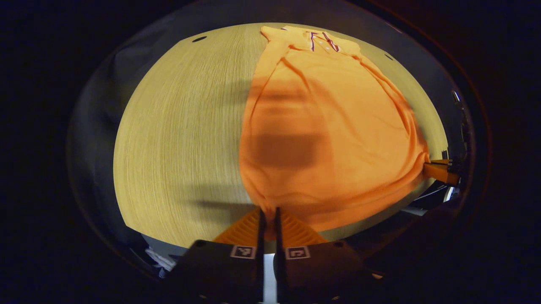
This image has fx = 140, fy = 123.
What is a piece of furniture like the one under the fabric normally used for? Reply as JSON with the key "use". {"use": "holding things on a flat surface while people work or eat"}
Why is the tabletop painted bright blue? The tabletop isn't blue; it has a light wood-grain look.
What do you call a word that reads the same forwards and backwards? A palindrome
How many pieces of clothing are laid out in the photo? Just one
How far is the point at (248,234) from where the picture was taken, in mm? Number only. 90
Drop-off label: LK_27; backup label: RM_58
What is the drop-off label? LK_27
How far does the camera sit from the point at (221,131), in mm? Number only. 161
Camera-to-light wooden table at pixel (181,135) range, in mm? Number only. 159
